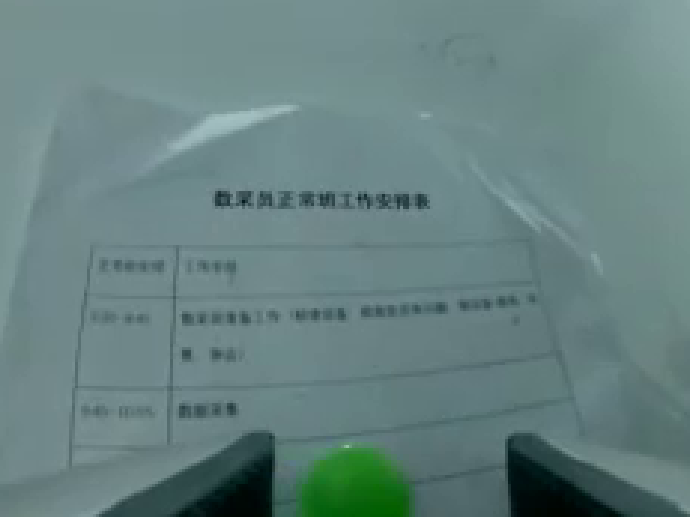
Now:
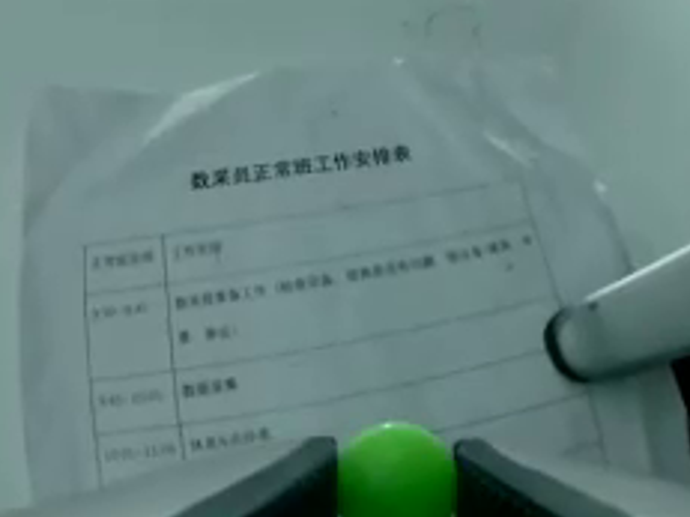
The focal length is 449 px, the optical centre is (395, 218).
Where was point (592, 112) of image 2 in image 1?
[598, 148]
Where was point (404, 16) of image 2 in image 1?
[419, 44]
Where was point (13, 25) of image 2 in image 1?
[26, 16]
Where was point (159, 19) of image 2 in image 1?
[176, 25]
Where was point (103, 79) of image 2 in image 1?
[115, 78]
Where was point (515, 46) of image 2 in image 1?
[525, 80]
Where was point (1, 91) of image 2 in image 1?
[8, 80]
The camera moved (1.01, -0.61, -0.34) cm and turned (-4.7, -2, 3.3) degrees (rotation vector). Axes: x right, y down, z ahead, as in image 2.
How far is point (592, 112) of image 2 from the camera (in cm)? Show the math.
Same point in image 1: (598, 148)
Lens distortion: too large to triangulate
Depth by eye ≈ 22.6 cm
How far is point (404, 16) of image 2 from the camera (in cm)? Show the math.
Same point in image 1: (419, 44)
Lens distortion: too large to triangulate
Depth by eye ≈ 22.9 cm
